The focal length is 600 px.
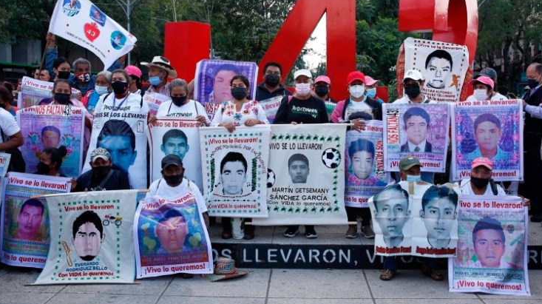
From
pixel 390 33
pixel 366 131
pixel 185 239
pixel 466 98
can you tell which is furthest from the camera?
pixel 390 33

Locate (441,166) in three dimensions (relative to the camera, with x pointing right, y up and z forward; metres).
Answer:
(1.97, -0.17, 6.83)

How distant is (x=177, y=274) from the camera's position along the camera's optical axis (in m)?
6.03

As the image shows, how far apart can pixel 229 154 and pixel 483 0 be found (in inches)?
1117

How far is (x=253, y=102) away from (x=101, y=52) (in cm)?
318

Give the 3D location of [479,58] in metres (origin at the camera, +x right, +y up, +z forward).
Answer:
(17.49, 7.87, 49.36)

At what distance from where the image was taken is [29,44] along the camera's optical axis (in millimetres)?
48482

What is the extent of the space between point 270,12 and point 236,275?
1421 centimetres

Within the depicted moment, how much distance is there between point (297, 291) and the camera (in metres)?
5.63

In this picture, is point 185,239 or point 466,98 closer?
point 185,239

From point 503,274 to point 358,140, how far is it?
225 cm

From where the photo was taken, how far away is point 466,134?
6.82 metres

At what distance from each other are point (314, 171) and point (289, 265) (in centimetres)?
120

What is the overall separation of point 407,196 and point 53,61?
230 inches

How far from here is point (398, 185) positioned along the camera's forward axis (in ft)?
19.4

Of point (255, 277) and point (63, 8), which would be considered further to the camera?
point (63, 8)

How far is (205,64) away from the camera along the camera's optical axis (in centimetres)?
826

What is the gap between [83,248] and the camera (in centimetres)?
600

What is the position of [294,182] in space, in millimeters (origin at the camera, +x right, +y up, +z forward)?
(278, -355, 6977)

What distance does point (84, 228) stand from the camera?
6011 mm

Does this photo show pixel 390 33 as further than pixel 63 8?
Yes

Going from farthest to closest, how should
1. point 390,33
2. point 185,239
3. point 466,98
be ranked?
1. point 390,33
2. point 466,98
3. point 185,239

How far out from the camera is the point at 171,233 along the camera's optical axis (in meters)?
5.91
